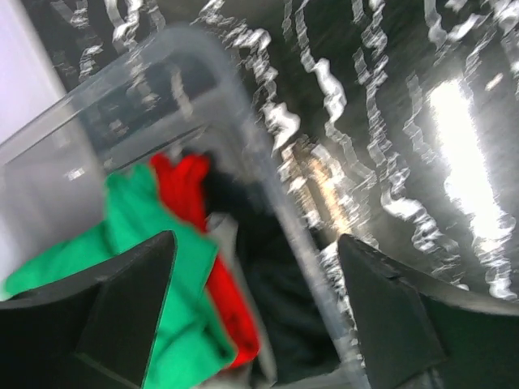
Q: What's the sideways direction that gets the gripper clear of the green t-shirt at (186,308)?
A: Right.
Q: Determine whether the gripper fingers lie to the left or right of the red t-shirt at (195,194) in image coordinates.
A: Right.
